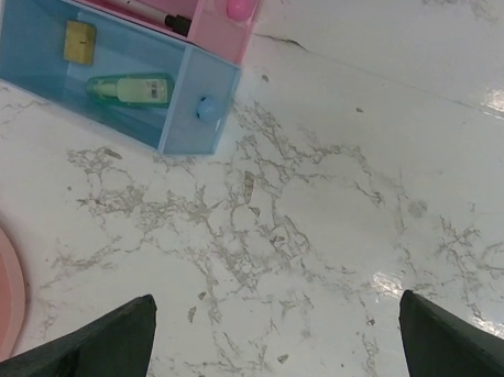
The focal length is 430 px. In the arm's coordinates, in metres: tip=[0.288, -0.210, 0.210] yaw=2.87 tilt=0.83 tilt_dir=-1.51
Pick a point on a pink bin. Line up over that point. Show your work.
Pink bin: at (221, 11)
Spot straight below the gripper: (363, 246)
Offset right in the image ~ -0.088 m
Offset up in the image ~ 0.162 m
Image right, in the arm's axes = (cos(yaw), sin(yaw)) = (cos(2.87), sin(2.87)) = (-0.963, 0.268)
Image up, in the arm's axes = (-sin(yaw), cos(yaw)) = (-0.268, -0.963)
Move = offset right * image right + offset up * image up = -0.088 * (-0.963, 0.268) + 0.162 * (-0.268, -0.963) = (0.041, -0.180) m
Goal = tip + move = (0.288, -0.210) + (0.041, -0.180) = (0.329, -0.390) m
Length of the move = sqrt(0.041**2 + (-0.180)**2) = 0.185 m
Lined up before the move (within 0.02 m)? 0.185 >= 0.02, so no
